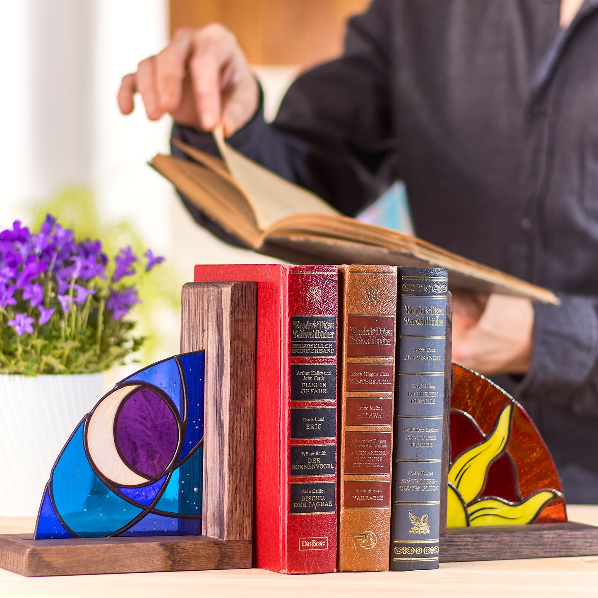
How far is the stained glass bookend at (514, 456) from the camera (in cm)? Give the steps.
Edge pixels: (460, 365), (460, 527)
True size ≈ 10.8 cm
Apparent size = 527 − 365 = 162 px
Focal length ≈ 2390 px
Distance = focal length × true size ÷ apparent size = 2390 × 10.8 ÷ 162 = 159.3 cm
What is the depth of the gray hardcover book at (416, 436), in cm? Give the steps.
Edge pixels: (426, 268), (416, 568)
True size ≈ 19.4 cm
Apparent size = √((426 − 416)² + (568 − 268)²) = 300 px
Distance = focal length × true size ÷ apparent size = 2390 × 19.4 ÷ 300 = 154.6 cm
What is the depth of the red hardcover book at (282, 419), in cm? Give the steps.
Edge pixels: (268, 264), (268, 570)
True size ≈ 19.5 cm
Apparent size = 570 − 264 = 306 px
Distance = focal length × true size ÷ apparent size = 2390 × 19.5 ÷ 306 = 152.3 cm
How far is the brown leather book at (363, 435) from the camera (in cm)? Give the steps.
Edge pixels: (368, 266), (366, 570)
True size ≈ 19.5 cm
Apparent size = √((368 − 366)² + (570 − 266)²) = 304 px
Distance = focal length × true size ÷ apparent size = 2390 × 19.5 ÷ 304 = 153.3 cm
